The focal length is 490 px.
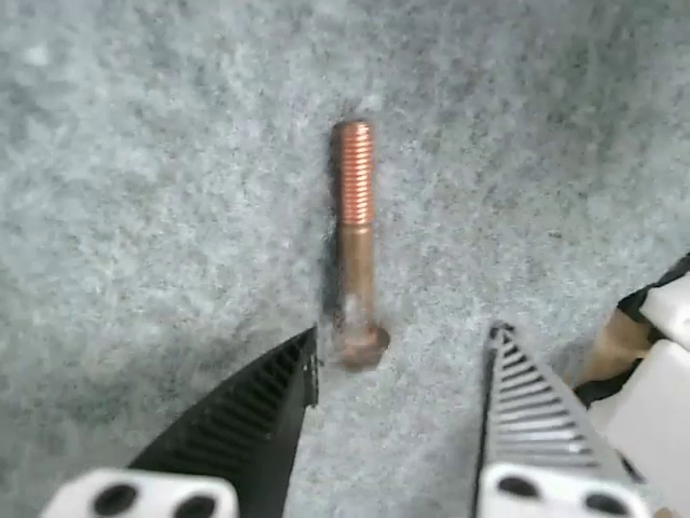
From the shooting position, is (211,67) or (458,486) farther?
(458,486)

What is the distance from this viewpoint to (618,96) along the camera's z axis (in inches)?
5.73

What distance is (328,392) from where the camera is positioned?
7.01 inches

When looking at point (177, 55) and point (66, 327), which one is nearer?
point (177, 55)

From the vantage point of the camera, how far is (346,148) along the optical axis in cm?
13.0

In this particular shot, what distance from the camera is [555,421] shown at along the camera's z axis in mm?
87

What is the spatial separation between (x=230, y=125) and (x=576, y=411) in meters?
0.10

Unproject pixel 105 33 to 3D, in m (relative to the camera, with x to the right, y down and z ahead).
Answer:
(-0.053, -0.051, 0.109)

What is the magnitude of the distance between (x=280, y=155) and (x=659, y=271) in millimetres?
150

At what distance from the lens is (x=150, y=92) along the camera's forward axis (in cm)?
11.6

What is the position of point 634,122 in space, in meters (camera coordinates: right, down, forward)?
(0.090, -0.043, 0.151)

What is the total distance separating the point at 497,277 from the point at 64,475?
163 millimetres

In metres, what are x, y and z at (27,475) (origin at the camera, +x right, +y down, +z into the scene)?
(-0.107, 0.072, 0.163)

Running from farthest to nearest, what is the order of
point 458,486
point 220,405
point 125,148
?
point 458,486, point 125,148, point 220,405

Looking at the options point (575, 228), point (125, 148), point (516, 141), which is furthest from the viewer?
point (575, 228)

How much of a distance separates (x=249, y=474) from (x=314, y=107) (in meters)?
0.09

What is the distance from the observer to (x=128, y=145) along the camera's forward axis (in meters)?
0.12

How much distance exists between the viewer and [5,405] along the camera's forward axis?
148 millimetres

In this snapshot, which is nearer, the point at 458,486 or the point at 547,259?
the point at 547,259

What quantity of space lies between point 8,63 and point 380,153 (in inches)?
3.58

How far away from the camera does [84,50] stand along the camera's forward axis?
4.30 inches

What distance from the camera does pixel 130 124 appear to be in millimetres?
119

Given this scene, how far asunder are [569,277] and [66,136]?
0.16 m
